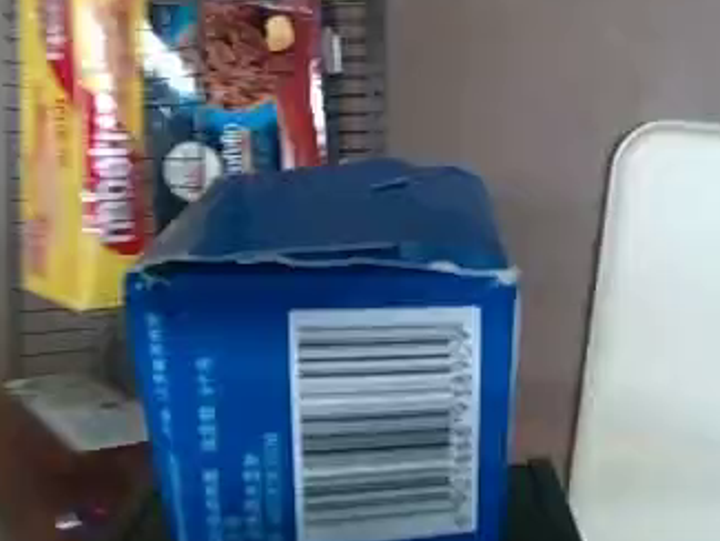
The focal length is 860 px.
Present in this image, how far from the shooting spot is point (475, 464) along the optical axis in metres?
0.11

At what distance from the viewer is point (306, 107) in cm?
54.6

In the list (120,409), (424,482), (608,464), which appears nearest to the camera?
(424,482)

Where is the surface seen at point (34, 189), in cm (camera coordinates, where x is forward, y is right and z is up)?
(46.7, -17.4, 4.4)

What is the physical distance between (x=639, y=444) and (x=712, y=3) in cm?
29.8

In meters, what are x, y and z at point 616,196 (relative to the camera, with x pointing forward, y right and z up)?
(0.564, 0.172, 0.050)

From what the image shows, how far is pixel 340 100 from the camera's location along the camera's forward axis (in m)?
0.59

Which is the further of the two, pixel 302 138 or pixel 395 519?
pixel 302 138

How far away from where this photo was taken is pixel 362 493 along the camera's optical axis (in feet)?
0.36

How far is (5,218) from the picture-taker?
2.230 feet

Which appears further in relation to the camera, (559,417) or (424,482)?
(559,417)

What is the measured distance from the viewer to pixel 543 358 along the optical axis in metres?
0.59

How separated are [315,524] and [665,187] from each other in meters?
0.50

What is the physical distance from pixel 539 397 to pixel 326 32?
0.941 feet

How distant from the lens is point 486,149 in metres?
0.58

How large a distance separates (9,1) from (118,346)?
27.7 centimetres

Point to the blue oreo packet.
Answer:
[335,431]

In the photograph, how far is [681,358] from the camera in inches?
22.33
